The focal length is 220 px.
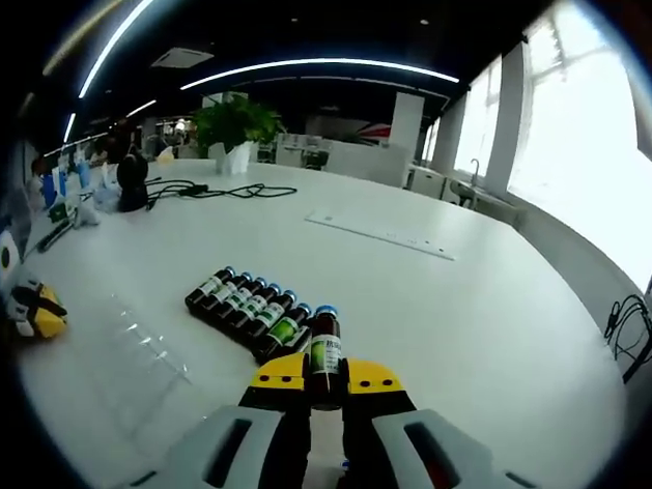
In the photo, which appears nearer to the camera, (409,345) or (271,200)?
(409,345)

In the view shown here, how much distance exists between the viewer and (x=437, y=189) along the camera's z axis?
255.8 cm

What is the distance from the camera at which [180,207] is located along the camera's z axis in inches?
16.85

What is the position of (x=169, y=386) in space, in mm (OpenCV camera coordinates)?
(-122, 108, 109)

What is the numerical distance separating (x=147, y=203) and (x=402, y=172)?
4.173ft

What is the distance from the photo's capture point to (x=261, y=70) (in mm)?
4001

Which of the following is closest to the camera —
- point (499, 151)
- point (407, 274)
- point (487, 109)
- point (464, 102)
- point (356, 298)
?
point (356, 298)

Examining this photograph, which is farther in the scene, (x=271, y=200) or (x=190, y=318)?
(x=271, y=200)

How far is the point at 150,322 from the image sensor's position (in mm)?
156

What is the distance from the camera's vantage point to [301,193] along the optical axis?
60.7 cm

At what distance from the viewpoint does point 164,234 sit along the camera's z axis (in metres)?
0.31

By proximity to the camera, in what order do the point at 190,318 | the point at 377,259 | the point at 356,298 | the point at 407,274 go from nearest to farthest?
the point at 190,318 < the point at 356,298 < the point at 407,274 < the point at 377,259

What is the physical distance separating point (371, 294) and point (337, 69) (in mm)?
5542

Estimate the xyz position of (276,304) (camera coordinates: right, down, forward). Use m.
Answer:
(-0.046, 0.055, 0.194)

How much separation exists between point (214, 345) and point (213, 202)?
408mm

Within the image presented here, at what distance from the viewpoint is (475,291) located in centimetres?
27.3

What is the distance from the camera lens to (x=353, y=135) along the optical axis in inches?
212.83

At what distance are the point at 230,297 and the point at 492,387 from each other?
10.70 inches

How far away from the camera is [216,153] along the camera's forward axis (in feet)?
2.42

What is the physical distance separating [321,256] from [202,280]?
0.551ft

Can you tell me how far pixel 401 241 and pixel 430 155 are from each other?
5.89 meters

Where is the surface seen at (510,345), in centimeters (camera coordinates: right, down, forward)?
(22.5, 12.2, 17.4)

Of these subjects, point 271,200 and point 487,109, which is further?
point 487,109
